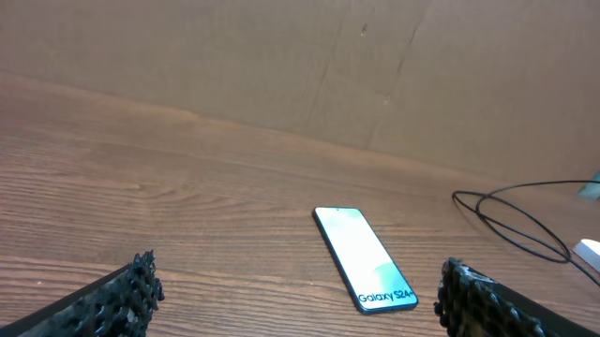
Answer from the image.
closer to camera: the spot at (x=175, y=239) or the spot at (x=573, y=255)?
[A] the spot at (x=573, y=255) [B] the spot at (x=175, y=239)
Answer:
B
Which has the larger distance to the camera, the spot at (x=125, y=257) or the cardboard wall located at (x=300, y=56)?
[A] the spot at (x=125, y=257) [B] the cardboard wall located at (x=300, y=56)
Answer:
B
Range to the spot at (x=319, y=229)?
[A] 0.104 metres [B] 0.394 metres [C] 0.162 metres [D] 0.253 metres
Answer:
B
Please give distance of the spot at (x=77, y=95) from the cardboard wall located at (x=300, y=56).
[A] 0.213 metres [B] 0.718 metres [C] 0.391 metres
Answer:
C
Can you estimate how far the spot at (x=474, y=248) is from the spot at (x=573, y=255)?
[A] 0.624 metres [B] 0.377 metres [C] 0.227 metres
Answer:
C
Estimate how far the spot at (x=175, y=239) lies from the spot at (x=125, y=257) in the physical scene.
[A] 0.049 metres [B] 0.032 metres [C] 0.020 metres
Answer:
A
